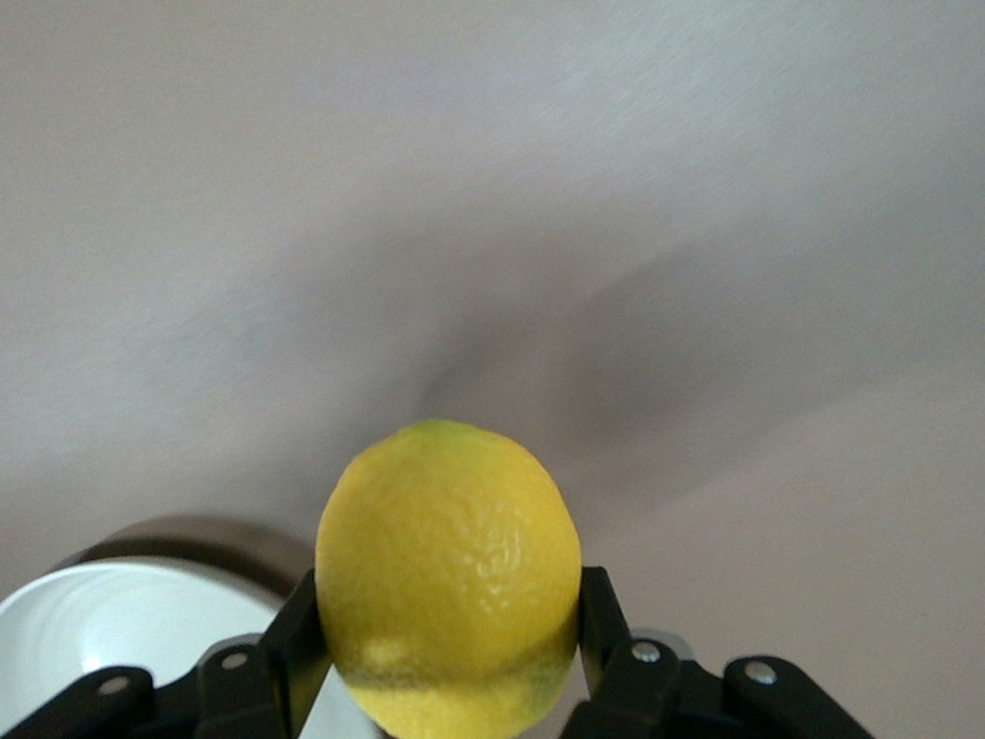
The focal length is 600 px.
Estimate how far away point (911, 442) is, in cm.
21.5
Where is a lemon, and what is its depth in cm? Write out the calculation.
Position in the image: (450, 553)
Endpoints: (316, 579), (579, 579)
Apparent span = 579 - 316 = 263 px
Real span ~ 6.2 cm
Distance = focal length * real span / apparent span = 600 * 6.2 / 263 = 14.1 cm
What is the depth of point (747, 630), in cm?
24.9
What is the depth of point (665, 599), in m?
0.25
